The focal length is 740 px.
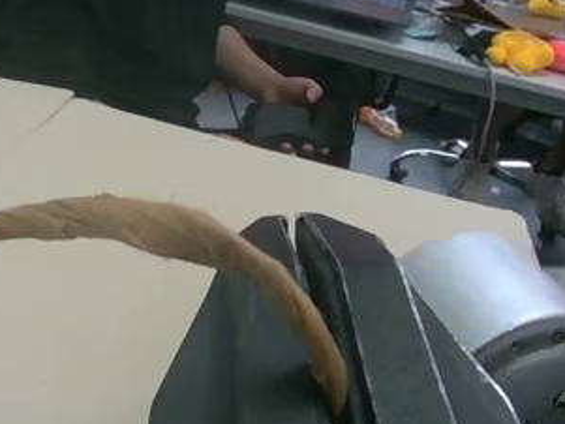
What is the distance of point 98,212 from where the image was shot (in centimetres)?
7.2

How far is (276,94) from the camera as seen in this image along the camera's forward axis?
45.86 inches

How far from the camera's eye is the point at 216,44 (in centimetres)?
107.8

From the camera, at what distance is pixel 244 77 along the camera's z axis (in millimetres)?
1172

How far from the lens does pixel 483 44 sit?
1353 mm

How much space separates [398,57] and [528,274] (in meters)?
1.146

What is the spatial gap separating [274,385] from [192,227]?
1.6 cm

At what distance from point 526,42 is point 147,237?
1.351 meters

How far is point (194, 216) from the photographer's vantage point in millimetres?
69

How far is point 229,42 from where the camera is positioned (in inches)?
46.54

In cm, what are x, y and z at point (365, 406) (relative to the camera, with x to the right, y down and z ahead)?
(0.7, 1.6, 6.3)

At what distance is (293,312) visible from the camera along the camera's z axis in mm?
67

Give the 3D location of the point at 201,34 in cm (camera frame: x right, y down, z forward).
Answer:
(-11.5, -25.1, 103.8)

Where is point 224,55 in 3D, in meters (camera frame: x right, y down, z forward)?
(-0.095, -0.251, 1.177)

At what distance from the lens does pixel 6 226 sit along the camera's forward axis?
79mm
